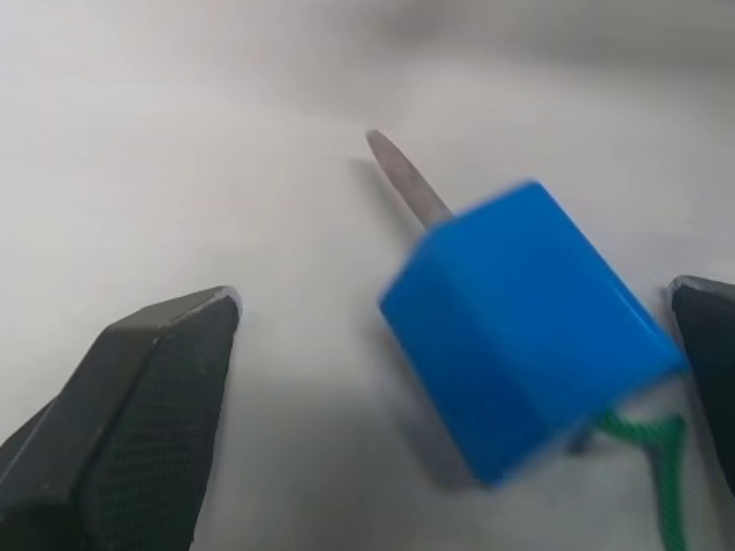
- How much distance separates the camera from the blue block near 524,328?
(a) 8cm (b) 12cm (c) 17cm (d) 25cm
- (a) 8cm
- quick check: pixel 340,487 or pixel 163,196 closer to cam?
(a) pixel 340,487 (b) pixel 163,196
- (a) pixel 340,487
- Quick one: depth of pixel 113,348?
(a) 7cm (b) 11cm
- (a) 7cm
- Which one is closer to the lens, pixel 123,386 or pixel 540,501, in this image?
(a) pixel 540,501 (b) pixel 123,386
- (b) pixel 123,386
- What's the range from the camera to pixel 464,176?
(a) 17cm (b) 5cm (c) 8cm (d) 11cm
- (d) 11cm
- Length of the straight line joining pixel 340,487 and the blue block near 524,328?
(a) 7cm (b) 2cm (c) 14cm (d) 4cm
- (d) 4cm
